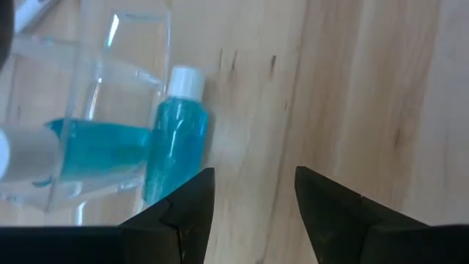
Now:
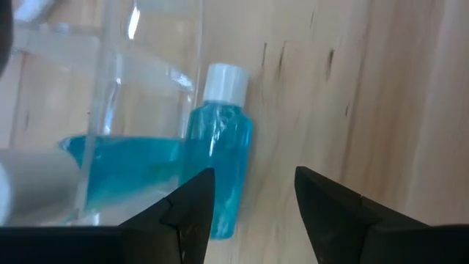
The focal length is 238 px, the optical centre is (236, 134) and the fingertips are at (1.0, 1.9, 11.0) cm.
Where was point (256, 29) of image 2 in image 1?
[213, 38]
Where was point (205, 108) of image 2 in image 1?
[168, 102]
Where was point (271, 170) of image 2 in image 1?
[224, 155]
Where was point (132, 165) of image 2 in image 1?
[103, 142]
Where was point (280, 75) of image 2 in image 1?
[232, 76]
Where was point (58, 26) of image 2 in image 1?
[46, 37]
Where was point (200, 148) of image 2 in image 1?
[165, 136]
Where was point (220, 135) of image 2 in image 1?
[181, 125]
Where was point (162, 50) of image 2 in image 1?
[135, 55]
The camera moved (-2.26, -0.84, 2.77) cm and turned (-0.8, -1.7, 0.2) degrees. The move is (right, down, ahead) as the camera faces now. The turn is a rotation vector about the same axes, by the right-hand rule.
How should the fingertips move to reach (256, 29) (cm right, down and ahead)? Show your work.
Same point in image 1: (213, 38)
Lens distortion: small
Without the rotation = (213, 38) rotated by (0.8, 1.7, -0.2) degrees = (220, 34)
Shift in x = 220 - 256 = -36 px
Pixels from centre = 220 - 236 = -16 px
Depth = (focal length * move right - pixels from centre * move ahead) / shift = (238 * (-2.26) - (-16) * 2.77) / (-36) = (-537.88 - (-44.32)) / (-36) = -493.56 / (-36) = 13.7 cm
Right of the camera = (x - centre x) * depth / focal length = (256 - 236) * 13.7 / 238 = 1.2 cm
Down from the camera = (y - centre y) * depth / focal length = (29 - 134) * 13.7 / 238 = -6.0 cm
From the fingertips = (right, down, depth) - fingertips = (1.2, -6.0, 13.7) - (1.0, 1.9, 11.0) = (0.2, -7.9, 2.7) cm
If I closed now, would that point be between the fingertips? no
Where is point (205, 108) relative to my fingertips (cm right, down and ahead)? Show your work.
Same point in image 1: (168, 102)
Lens distortion: small
Without the rotation = (168, 102) rotated by (0.8, 1.7, -0.2) degrees = (175, 99)
Shift in x = 175 - 205 = -30 px
Pixels from centre = 175 - 236 = -61 px
Depth = (focal length * move right - pixels from centre * move ahead) / shift = (238 * (-2.26) - (-61) * 2.77) / (-30) = (-537.88 - (-168.97)) / (-30) = -368.91 / (-30) = 12.3 cm
Right of the camera = (x - centre x) * depth / focal length = (205 - 236) * 12.3 / 238 = -1.6 cm
Down from the camera = (y - centre y) * depth / focal length = (108 - 134) * 12.3 / 238 = -1.3 cm
From the fingertips = (right, down, depth) - fingertips = (-1.6, -1.3, 12.3) - (1.0, 1.9, 11.0) = (-2.6, -3.2, 1.3) cm
If I closed now, would that point be between the fingertips? no
